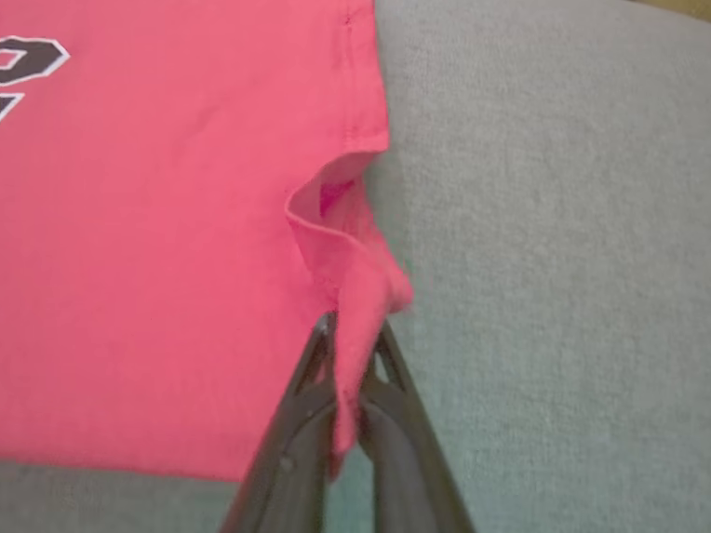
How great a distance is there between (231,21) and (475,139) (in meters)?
0.141

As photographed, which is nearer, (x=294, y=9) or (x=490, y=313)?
(x=490, y=313)

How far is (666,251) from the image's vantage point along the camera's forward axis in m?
0.210

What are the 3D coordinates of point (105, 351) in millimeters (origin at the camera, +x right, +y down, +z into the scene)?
(-88, 30, 157)

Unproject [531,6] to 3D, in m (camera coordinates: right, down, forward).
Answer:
(0.110, -0.164, 0.295)

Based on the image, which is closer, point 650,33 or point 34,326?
point 34,326

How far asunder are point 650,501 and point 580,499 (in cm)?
2.7

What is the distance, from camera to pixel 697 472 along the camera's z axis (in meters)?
0.169

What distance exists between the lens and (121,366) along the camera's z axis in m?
0.156

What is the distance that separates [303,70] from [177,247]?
0.111 meters

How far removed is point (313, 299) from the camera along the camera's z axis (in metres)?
0.165

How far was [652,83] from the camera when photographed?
10.51 inches

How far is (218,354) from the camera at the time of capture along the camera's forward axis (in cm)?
15.9

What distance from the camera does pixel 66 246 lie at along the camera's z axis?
6.78 inches

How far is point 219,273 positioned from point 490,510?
5.09 inches

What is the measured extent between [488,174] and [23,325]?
0.199 meters

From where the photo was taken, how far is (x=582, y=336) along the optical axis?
186 mm

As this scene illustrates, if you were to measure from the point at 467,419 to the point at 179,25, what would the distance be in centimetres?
23.5

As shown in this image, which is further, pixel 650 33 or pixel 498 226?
pixel 650 33

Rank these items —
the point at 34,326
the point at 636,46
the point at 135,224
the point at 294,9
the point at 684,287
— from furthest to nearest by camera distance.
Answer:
the point at 636,46
the point at 294,9
the point at 684,287
the point at 135,224
the point at 34,326

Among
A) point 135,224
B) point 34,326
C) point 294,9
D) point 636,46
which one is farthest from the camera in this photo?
point 636,46

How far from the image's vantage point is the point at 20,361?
0.153 metres

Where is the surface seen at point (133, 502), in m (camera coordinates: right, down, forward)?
(-0.074, 0.079, 0.146)
